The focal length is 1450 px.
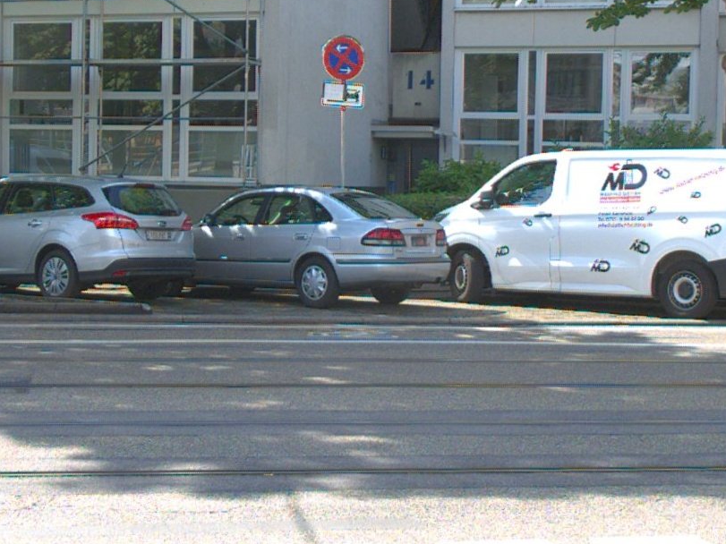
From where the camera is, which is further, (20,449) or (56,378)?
(56,378)

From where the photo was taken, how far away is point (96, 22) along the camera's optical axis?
1040 inches

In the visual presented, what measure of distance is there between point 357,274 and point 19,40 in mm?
12703

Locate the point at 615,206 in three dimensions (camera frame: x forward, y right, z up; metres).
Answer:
(17.71, 3.05, 0.76)

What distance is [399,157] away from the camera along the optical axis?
3306cm

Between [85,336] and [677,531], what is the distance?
830 cm

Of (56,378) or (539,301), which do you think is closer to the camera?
(56,378)

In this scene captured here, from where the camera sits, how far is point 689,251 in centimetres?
1742

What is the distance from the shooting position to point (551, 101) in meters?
36.6

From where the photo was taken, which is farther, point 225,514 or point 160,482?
point 160,482

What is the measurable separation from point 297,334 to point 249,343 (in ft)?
4.63

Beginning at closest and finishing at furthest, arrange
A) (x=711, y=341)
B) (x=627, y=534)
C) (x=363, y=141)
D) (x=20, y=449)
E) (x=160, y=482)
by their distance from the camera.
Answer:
(x=627, y=534) → (x=160, y=482) → (x=20, y=449) → (x=711, y=341) → (x=363, y=141)

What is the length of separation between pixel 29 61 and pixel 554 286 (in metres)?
13.6

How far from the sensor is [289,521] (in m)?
6.54

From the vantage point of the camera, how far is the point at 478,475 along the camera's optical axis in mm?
7562

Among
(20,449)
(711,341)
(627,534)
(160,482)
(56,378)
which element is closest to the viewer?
(627,534)

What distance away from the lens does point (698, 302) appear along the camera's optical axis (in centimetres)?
1719

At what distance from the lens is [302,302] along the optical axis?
18.3 m

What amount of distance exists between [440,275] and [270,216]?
2261 millimetres

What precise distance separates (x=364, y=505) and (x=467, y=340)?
7.08 m

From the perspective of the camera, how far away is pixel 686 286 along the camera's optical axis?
56.5ft

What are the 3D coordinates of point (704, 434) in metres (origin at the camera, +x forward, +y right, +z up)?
(8.86, 2.05, -0.93)

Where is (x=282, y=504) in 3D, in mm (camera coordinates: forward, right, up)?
(6920, -387, -1059)
